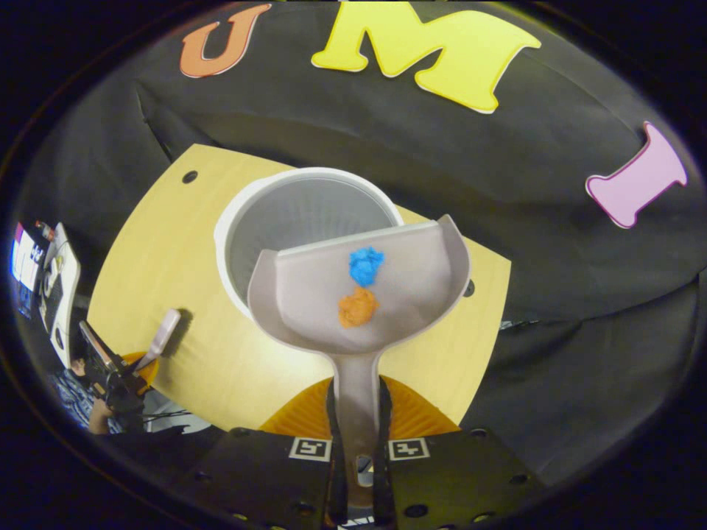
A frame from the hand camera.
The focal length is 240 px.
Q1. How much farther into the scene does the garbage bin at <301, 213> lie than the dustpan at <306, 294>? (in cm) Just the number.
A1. 13.1

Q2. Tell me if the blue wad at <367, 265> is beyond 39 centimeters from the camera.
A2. nope

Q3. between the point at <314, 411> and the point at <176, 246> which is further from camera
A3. point at <176, 246>

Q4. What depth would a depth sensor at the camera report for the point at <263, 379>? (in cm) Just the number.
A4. 42.4

